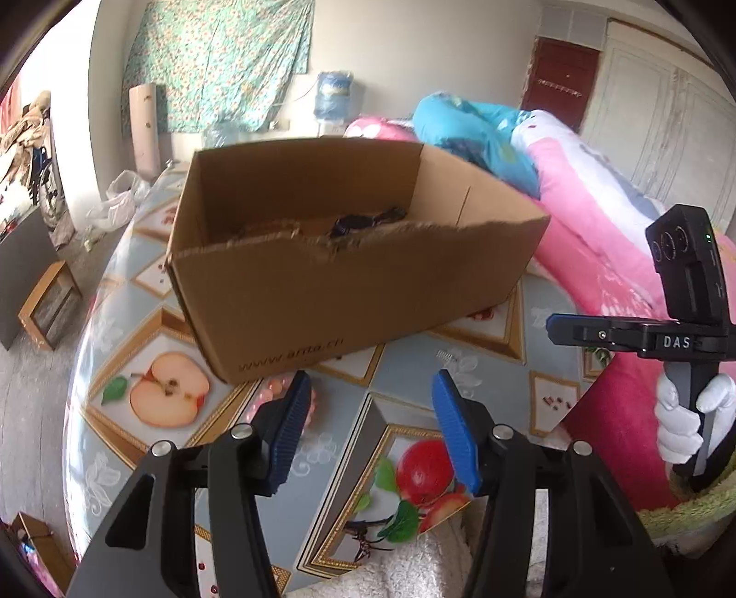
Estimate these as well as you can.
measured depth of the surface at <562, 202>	45.0 centimeters.
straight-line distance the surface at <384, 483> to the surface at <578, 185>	58.8 centimeters.
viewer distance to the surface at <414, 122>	58.3 centimeters.
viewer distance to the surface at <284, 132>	173.7 centimeters.
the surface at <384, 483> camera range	15.4 centimeters.
